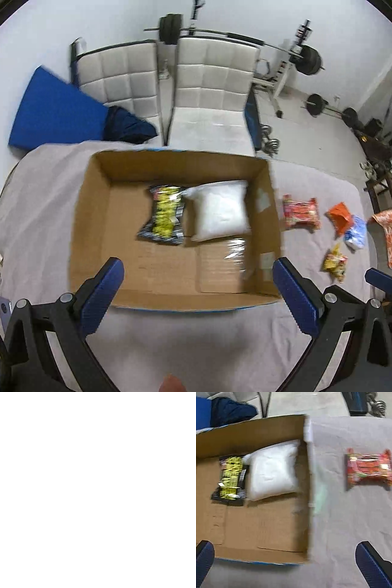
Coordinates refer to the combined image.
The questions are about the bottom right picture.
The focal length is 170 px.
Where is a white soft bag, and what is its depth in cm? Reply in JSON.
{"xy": [272, 472], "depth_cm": 31.4}
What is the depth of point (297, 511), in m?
0.344
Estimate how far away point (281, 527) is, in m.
0.342
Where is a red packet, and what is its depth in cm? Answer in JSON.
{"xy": [369, 468], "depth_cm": 31.2}
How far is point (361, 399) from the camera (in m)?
1.068
